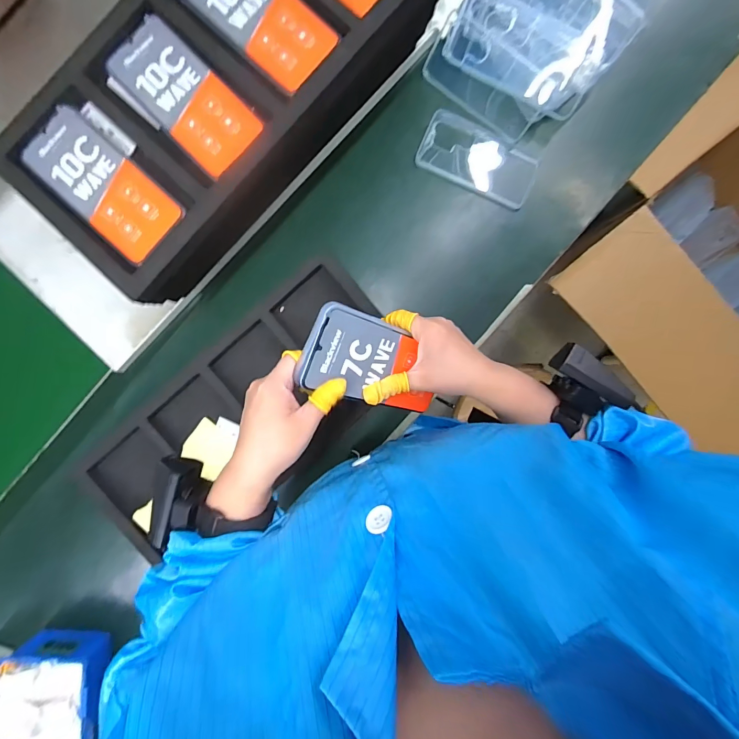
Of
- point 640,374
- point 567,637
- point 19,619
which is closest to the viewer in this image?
point 567,637

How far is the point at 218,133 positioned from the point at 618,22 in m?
0.527

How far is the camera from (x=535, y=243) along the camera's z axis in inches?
21.27

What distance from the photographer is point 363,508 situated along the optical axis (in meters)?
0.263

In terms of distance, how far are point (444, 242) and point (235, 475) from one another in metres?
0.456

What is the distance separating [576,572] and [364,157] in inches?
22.02

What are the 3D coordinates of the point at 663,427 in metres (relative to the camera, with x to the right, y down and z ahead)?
(0.250, 0.050, 0.314)

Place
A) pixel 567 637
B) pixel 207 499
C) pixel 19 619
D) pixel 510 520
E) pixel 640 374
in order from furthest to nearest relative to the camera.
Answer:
pixel 640 374, pixel 19 619, pixel 207 499, pixel 510 520, pixel 567 637

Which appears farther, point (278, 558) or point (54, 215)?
point (54, 215)

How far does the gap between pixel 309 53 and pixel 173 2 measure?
0.150 m

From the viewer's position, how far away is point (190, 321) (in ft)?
1.798

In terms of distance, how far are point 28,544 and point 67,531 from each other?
0.057m

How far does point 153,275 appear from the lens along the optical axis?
376 mm

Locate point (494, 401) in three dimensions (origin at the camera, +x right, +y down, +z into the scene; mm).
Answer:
(113, 29, 333)

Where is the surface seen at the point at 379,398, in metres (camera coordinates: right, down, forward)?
(0.009, 0.027, 0.347)

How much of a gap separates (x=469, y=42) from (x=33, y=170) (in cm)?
56.5

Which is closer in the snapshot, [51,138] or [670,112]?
[51,138]

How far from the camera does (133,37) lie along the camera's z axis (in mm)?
380

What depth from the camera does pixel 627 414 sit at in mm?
312

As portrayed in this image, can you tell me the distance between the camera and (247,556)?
256mm

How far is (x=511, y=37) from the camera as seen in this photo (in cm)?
50.8

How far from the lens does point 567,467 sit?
0.230 m

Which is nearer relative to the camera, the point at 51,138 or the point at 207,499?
the point at 207,499
